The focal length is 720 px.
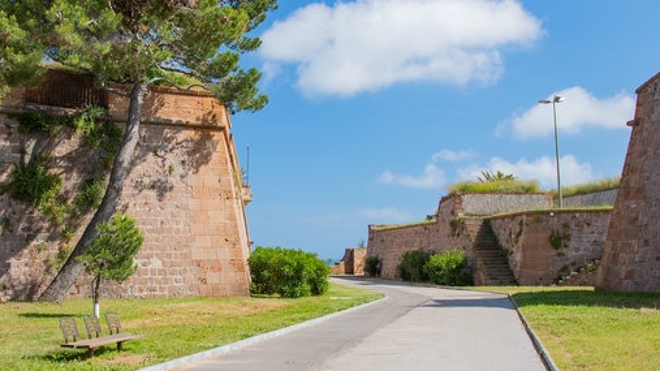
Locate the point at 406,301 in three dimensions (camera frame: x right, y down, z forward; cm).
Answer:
(243, 377, 2419)

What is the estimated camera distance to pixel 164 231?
2266cm

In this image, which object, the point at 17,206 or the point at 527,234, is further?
the point at 527,234

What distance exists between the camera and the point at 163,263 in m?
22.3

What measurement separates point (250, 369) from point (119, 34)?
244 inches

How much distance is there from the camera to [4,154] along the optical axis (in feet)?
69.2

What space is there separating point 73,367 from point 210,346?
107 inches

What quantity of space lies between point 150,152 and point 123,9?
10.9 metres

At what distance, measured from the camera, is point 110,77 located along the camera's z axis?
13819mm

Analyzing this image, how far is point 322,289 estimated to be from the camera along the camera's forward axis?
25662mm

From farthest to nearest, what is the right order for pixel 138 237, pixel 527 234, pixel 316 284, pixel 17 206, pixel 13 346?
pixel 527 234
pixel 316 284
pixel 17 206
pixel 138 237
pixel 13 346

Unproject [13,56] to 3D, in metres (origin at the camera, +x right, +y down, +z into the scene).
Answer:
(-4.74, -1.92, 10.26)

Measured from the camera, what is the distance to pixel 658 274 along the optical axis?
2193 cm

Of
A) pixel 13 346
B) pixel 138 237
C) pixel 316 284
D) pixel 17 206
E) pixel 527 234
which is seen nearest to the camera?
pixel 13 346

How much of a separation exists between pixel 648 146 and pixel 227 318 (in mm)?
14861

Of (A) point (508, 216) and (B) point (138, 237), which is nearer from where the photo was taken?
(B) point (138, 237)

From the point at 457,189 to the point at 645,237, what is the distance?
18.9 meters

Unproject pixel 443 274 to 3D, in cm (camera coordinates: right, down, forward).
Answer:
(554, 439, 3713)

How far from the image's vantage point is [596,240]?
31.8 m

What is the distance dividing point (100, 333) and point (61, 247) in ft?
32.1

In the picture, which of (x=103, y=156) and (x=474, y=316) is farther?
(x=103, y=156)

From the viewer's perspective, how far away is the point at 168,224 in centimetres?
2275

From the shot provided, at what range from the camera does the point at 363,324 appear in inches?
633
